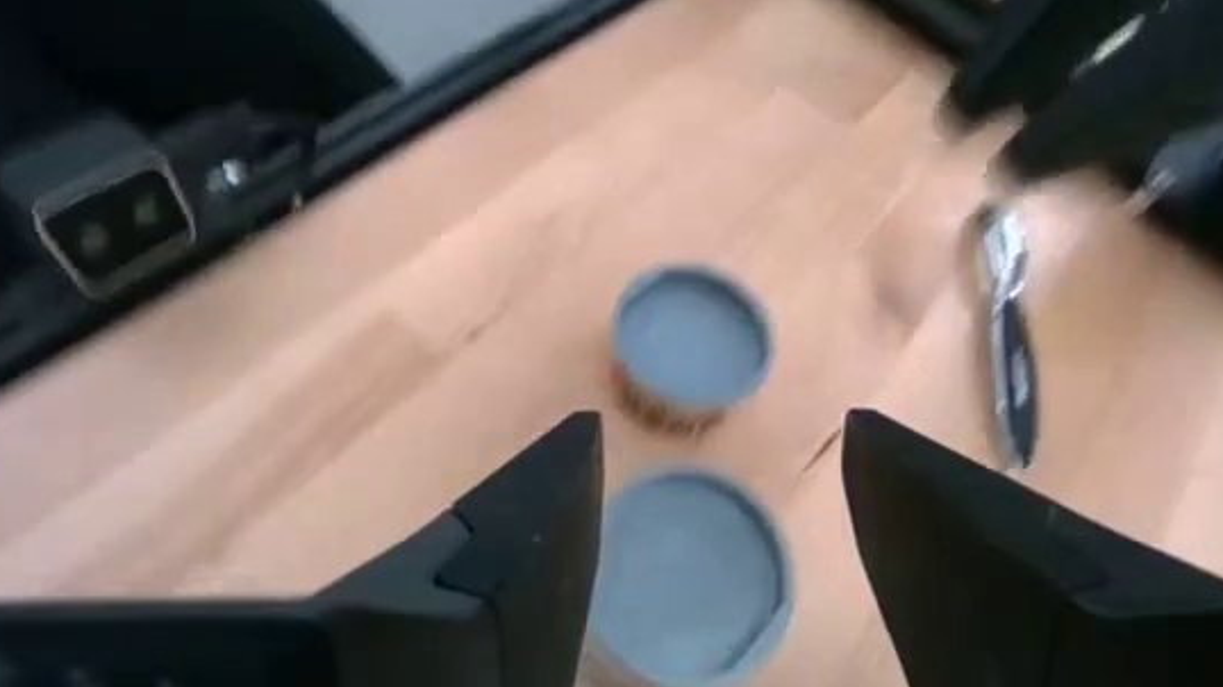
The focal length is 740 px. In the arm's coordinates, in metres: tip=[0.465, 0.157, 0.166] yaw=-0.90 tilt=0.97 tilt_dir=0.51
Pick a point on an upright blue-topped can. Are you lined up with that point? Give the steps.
Upright blue-topped can: pixel (687, 576)
Spot straight below the gripper: (569, 662)
Offset right in the picture ~ 0.027 m
Offset up in the picture ~ 0.016 m
Picture right, in the arm's axes = (cos(yaw), sin(yaw)) = (cos(-0.90), sin(-0.90)) = (0.622, -0.783)
Picture up, in the arm's axes = (-sin(yaw), cos(yaw)) = (0.783, 0.622)
Move = offset right * picture right + offset up * picture up = 0.027 * (0.622, -0.783) + 0.016 * (0.783, 0.622) = (0.029, -0.011) m
Target = tip + move = (0.465, 0.157) + (0.029, -0.011) = (0.494, 0.146) m
Length of the move = sqrt(0.029**2 + (-0.011)**2) = 0.031 m
Lined up (within 0.02 m)? 0.031 >= 0.02, so no
